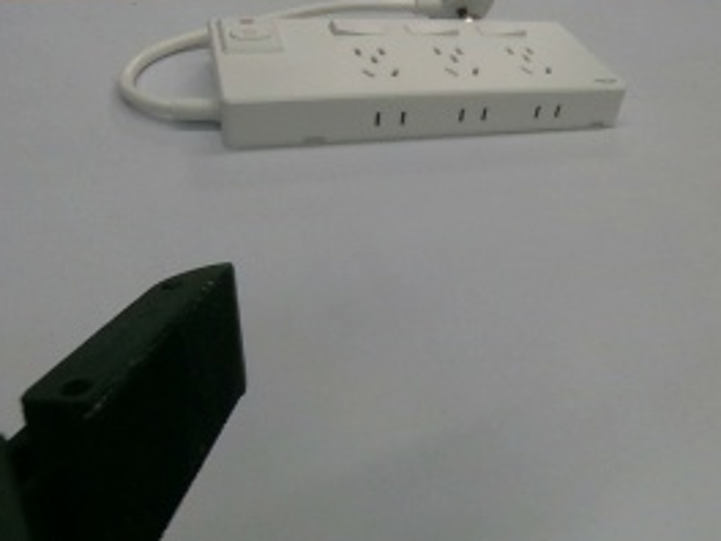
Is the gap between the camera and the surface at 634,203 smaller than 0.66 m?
Yes
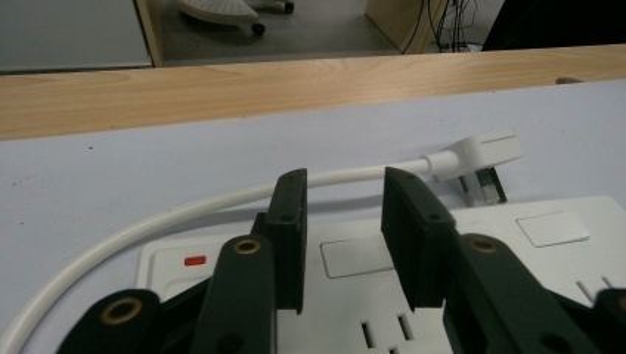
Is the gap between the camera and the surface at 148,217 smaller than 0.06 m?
No
